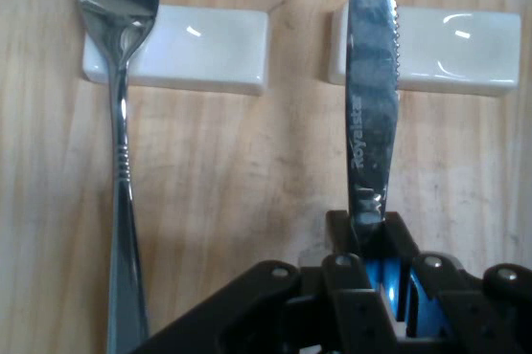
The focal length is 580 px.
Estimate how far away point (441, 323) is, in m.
0.113
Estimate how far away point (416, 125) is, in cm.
25.2
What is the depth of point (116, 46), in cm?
23.6
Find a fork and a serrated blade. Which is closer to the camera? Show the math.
Fork: at (119, 7), depth ≈ 23.5 cm
Serrated blade: at (372, 101), depth ≈ 16.8 cm
Comparison: 16.8 < 23.5
Closer: serrated blade
